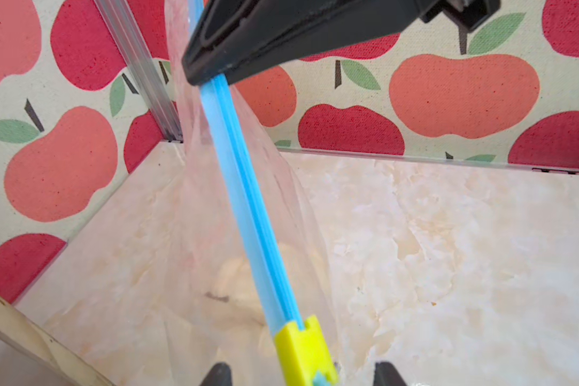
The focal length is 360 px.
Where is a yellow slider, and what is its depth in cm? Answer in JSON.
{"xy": [307, 364], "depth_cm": 8.9}
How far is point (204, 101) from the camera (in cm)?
11.0
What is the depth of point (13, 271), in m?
0.505
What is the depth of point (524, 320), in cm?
33.9
